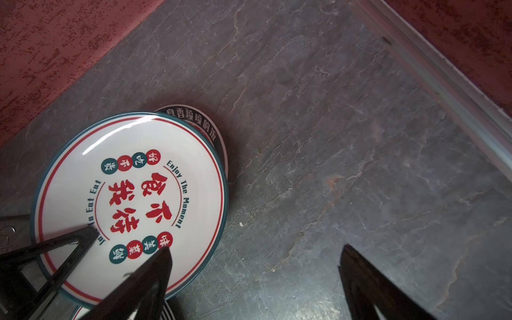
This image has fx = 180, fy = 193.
Based on the image, should the gripper go left or right to approach the dark-rimmed plate at <204, 122>?
left
Should the gripper translate right or left in the image frame to increase separation from the red-character plate at <132, 199>?
right
When the red-character plate at <132, 199> is moved to the dark-rimmed plate at <204, 122>, is the motion up or down in the image?
up
If we drive the gripper forward 9cm, do the fingertips stop short of the point where they'd be even with the dark-rimmed plate at <204, 122>?
Yes.
